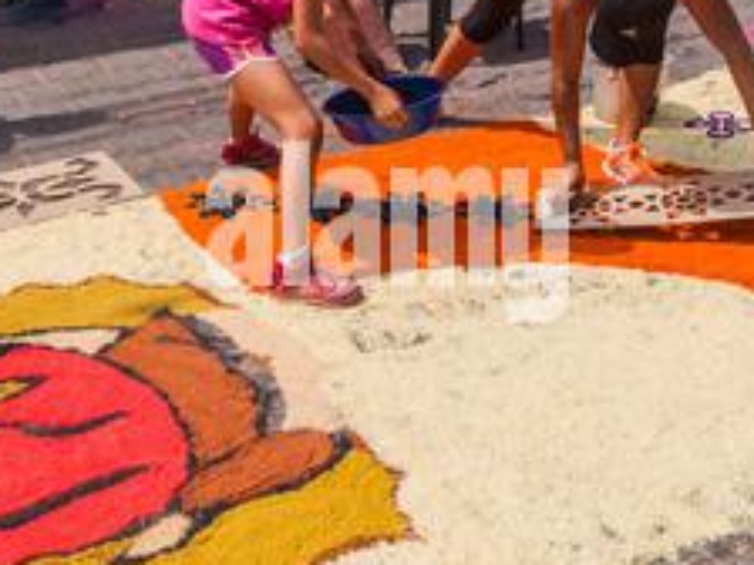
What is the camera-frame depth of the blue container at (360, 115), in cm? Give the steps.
Opposite edges: (329, 122), (443, 87)
Actual span parallel to the image plane ≈ 38.8 cm
Span in the image = √((443 - 329)² + (122 - 87)²) = 119 px
Focal length ≈ 1240 px
Distance = focal length · actual span / span in the image = 1240 · 38.8 / 119 = 404.3 cm
